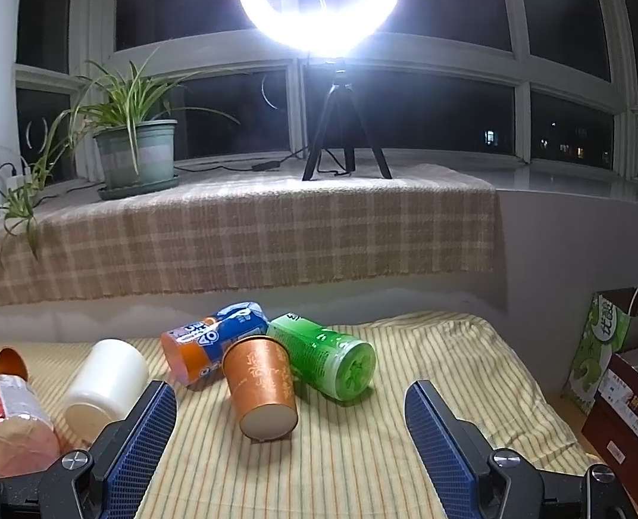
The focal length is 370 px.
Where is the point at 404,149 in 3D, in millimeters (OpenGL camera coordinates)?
(308, 396, -1250)

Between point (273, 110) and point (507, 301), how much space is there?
3.089 ft

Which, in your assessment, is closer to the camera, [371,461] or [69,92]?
[371,461]

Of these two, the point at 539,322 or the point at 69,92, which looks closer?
the point at 539,322

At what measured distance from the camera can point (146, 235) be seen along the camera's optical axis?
45.3 centimetres

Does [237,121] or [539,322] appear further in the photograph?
[237,121]

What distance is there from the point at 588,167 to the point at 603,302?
1182 millimetres

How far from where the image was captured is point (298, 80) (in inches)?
43.02

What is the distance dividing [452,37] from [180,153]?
3.565 ft

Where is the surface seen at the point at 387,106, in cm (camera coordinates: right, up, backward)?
(24.4, 53.7, -119.4)

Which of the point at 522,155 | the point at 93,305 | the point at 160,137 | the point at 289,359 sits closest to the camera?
the point at 289,359

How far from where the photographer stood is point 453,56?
3.699ft

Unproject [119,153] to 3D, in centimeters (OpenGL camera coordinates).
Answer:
(-31.1, 17.4, -50.1)

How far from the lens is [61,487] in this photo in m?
0.05

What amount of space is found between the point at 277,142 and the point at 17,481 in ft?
4.02

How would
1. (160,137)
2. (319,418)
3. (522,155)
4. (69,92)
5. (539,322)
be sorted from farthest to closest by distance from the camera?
(522,155)
(69,92)
(539,322)
(160,137)
(319,418)

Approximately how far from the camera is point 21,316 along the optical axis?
464mm

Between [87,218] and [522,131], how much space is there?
4.794 feet

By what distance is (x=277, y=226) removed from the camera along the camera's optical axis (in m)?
0.47

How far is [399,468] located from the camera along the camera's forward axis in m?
0.27

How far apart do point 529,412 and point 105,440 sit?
38.0 cm

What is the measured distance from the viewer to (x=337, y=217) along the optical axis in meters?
0.48

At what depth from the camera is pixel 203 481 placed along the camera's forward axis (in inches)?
9.94
